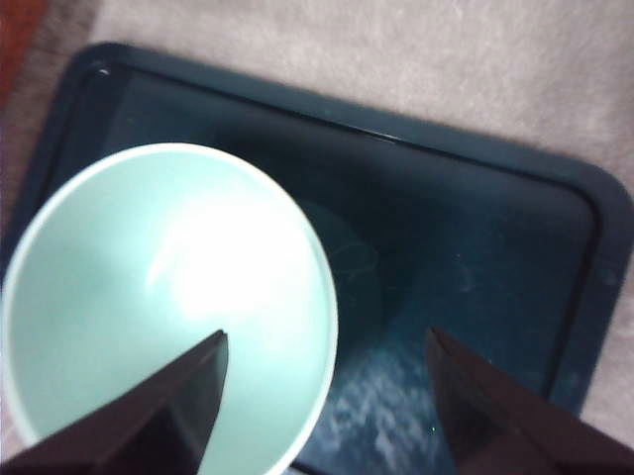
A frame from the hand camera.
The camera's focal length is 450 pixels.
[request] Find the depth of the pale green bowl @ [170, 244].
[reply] 19.7 centimeters
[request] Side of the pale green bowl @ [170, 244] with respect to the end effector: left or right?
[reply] left
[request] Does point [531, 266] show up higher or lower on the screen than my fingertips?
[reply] higher
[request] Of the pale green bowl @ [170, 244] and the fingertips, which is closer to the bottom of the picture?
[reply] the fingertips
